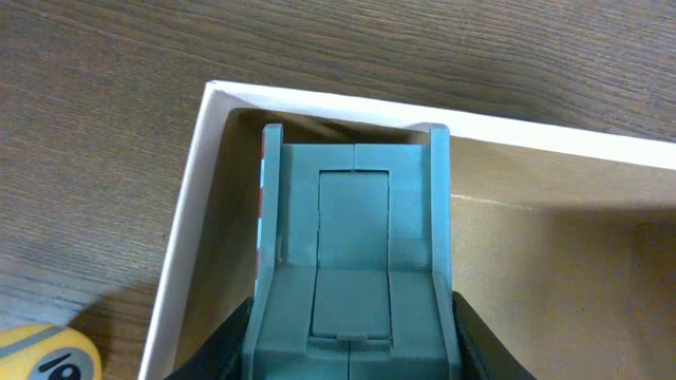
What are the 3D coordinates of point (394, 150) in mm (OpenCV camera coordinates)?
(15, -10, 88)

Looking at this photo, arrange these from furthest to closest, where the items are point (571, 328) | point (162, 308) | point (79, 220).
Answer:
point (79, 220)
point (571, 328)
point (162, 308)

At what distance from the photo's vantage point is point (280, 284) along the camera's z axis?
0.273 feet

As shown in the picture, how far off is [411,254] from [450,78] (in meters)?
0.140

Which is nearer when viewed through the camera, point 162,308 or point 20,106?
point 162,308

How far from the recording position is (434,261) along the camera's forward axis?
85mm

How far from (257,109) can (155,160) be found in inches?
5.22

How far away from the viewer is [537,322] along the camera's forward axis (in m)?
0.171

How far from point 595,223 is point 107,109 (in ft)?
0.916

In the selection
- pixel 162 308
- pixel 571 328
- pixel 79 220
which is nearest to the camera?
pixel 162 308

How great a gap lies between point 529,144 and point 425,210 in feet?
0.110

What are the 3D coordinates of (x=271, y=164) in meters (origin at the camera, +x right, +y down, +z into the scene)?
(-0.016, -0.006, 0.088)

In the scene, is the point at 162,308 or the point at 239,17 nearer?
the point at 162,308

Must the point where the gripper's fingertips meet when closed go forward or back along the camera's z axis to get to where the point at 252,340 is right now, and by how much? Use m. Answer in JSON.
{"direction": "back", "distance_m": 0.021}

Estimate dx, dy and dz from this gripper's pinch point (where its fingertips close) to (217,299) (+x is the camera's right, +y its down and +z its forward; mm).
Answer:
(-35, -2, 7)

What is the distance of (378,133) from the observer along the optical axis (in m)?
0.099

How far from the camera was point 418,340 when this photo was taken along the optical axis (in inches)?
2.88

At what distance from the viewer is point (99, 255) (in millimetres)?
190

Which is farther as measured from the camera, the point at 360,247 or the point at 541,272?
the point at 541,272

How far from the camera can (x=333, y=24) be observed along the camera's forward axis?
201 millimetres

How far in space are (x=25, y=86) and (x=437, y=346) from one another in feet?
0.878

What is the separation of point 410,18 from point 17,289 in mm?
270

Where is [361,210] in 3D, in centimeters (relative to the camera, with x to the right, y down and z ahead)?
(0.7, 0.6, 8.8)

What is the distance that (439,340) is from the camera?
0.241 feet

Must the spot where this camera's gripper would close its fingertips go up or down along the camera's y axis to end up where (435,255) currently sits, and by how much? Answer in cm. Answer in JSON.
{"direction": "up", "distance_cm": 1.8}

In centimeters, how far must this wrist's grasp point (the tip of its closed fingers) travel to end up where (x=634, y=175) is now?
9.9

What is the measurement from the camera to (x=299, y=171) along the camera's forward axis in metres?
0.089
